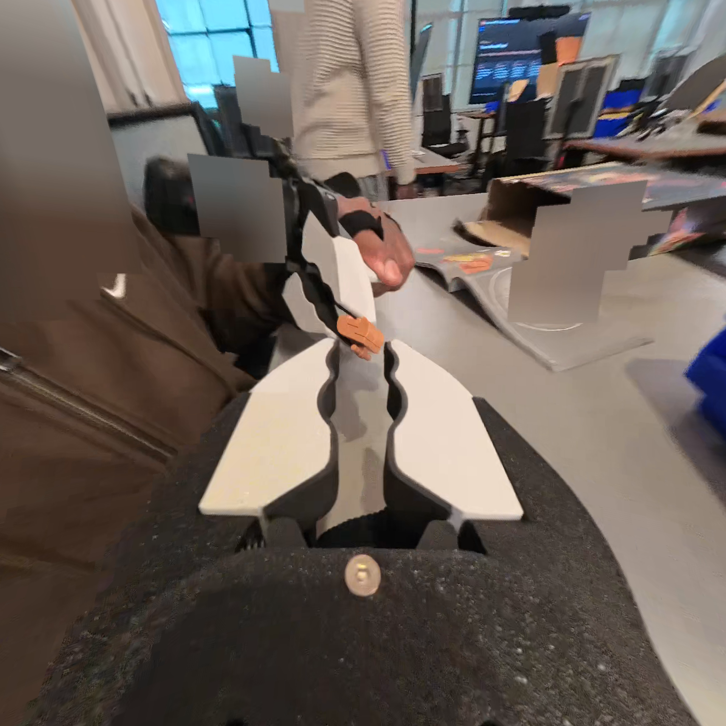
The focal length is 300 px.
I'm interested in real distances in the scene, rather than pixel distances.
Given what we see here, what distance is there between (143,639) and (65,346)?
0.199 m

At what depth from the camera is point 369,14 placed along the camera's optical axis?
74.1 cm

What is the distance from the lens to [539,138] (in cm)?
210.5

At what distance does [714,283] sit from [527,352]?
303 mm

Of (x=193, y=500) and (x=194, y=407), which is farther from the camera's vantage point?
(x=194, y=407)

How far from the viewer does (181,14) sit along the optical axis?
12.099 feet

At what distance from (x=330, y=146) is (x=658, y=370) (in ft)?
3.308

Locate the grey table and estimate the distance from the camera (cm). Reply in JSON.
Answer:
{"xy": [550, 432], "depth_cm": 23.3}

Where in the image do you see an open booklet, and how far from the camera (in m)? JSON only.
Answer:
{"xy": [491, 283], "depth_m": 0.366}

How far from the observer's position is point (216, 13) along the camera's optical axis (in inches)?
149.22

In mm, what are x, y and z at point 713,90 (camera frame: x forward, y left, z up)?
(1862, -2143, 1663)

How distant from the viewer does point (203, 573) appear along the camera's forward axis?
4.9cm

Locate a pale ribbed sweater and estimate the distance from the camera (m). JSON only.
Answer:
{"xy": [353, 86], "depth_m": 0.854}

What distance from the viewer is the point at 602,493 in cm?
19.5

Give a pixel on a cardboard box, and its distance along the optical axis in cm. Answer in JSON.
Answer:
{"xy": [518, 212], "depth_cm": 62.5}

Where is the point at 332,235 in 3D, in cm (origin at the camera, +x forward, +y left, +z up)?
(17.8, 1.8, 7.4)

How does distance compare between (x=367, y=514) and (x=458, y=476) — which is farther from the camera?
(x=367, y=514)

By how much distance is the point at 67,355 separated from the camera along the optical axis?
174 millimetres

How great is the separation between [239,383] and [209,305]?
15.6cm

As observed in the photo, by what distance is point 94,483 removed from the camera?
0.160 m

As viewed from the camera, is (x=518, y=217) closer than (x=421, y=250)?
No
